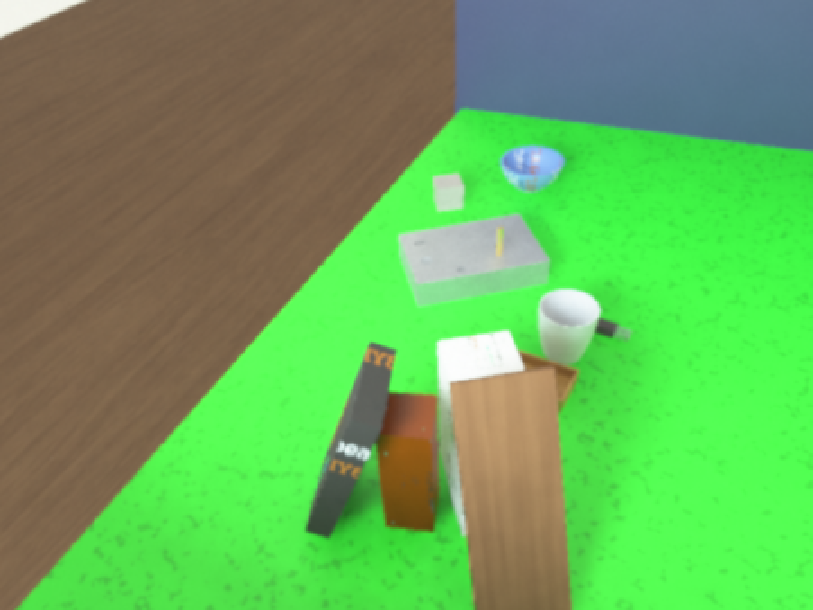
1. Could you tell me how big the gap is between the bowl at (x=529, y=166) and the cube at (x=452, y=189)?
0.059 m
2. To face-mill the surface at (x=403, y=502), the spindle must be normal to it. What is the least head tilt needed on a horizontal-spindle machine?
0°
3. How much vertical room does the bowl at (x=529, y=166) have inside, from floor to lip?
0.034 m
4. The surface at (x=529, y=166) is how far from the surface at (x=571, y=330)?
0.392 m
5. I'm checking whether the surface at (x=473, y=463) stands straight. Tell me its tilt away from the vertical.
28°
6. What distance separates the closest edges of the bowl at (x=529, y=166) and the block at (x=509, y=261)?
0.084 m
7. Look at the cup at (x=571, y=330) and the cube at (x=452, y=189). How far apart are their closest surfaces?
0.269 m
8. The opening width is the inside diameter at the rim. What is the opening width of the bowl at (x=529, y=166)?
0.076 m
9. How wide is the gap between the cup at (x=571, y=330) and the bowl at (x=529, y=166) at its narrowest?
0.265 m
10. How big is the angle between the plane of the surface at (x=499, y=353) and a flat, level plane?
0°
